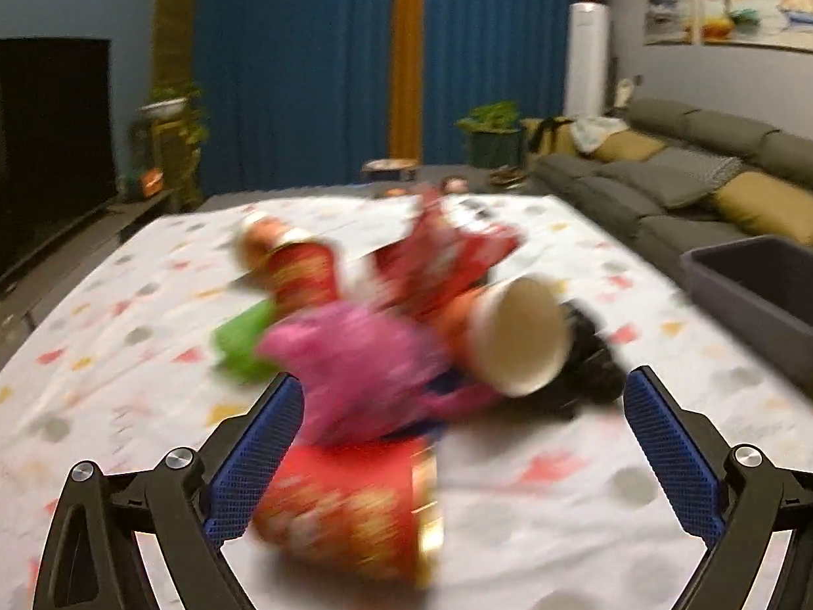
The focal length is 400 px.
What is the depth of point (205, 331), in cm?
30.8
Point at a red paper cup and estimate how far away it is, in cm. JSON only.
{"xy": [357, 509], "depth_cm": 13.0}
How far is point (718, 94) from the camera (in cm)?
204.6
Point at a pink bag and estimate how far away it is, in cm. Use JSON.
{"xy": [364, 367], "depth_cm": 17.2}
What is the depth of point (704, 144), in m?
2.037
